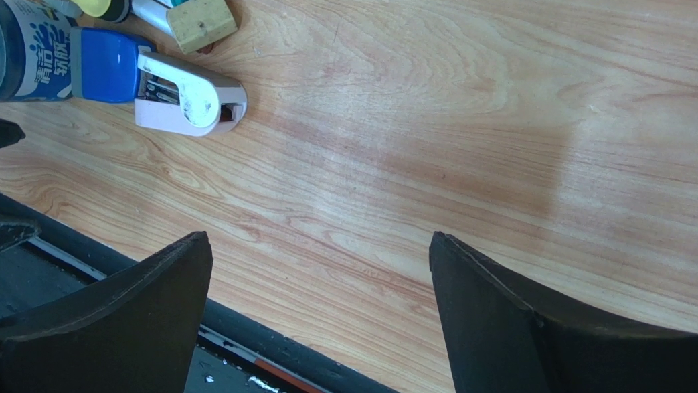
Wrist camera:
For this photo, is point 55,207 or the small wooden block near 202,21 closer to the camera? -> the small wooden block near 202,21
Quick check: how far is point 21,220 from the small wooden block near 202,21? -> 143 millimeters
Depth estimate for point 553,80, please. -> 188 millimeters
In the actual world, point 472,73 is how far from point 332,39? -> 70 millimeters
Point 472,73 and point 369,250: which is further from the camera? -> point 369,250
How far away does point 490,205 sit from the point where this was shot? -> 207 millimeters
